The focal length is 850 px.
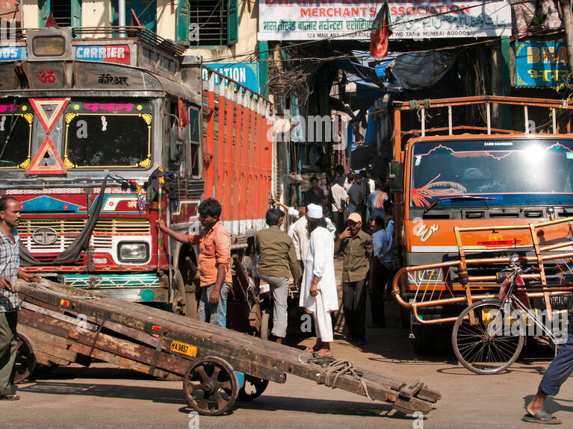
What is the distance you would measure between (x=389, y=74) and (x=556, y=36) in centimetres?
681

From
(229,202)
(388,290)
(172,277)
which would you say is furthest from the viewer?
(388,290)

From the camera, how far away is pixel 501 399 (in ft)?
26.8

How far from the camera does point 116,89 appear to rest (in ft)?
30.4

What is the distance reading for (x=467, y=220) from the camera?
998 centimetres

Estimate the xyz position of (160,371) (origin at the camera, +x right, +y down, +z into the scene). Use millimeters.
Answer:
(-1070, 1335, 7365)

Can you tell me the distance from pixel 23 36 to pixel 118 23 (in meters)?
11.9

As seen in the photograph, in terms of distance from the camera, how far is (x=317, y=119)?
28253 millimetres

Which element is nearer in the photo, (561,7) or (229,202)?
(229,202)

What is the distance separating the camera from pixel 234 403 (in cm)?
710

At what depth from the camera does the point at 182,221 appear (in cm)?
993

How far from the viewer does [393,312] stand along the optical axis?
52.3 ft

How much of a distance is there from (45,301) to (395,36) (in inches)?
613

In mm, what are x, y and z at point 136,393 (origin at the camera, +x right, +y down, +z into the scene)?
(-1446, 1725, 8340)

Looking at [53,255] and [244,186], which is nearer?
[53,255]

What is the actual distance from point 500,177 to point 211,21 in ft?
50.7

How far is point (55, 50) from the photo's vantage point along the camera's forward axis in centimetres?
939

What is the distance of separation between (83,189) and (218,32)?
52.4 feet

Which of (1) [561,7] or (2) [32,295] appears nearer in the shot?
(2) [32,295]

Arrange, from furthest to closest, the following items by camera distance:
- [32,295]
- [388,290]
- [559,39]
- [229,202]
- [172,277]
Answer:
[559,39] → [388,290] → [229,202] → [172,277] → [32,295]

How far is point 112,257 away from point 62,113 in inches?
67.3

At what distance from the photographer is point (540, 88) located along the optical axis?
67.3ft

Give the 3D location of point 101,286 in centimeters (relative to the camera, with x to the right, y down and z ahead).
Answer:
(-193, 75, 896)
